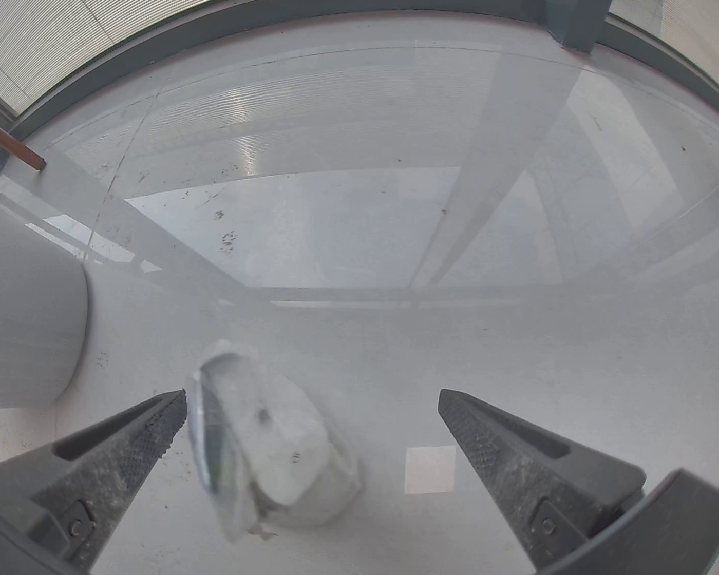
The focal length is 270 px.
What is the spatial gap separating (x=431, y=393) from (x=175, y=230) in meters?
0.258

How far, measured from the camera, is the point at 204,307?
192mm

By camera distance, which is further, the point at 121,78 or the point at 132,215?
the point at 121,78

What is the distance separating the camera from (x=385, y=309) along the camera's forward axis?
0.188m

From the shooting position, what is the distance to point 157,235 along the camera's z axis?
8.34 inches

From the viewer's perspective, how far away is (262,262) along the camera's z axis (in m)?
0.201

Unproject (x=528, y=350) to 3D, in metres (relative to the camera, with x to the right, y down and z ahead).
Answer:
(0.121, 0.046, 0.176)

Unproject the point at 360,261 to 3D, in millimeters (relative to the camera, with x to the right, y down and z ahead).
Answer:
(1, -19, 199)

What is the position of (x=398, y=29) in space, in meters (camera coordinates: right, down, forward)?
(0.076, -0.377, 0.293)

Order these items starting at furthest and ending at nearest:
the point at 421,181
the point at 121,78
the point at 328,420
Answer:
the point at 121,78 → the point at 421,181 → the point at 328,420

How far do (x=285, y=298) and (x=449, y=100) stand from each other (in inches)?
10.32

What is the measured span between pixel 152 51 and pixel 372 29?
437 millimetres

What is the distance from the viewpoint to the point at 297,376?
0.177 m

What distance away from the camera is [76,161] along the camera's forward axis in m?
0.263

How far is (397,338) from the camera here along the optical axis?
0.183 m

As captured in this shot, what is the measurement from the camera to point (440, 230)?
203 mm

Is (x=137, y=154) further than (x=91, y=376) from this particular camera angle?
Yes

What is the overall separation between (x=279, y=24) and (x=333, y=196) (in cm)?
40.4

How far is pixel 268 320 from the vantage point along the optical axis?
188 mm

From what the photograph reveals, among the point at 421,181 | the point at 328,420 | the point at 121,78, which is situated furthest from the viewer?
the point at 121,78

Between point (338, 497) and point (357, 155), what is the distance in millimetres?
269

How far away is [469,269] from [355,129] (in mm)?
169

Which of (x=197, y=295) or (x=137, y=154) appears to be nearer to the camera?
(x=197, y=295)
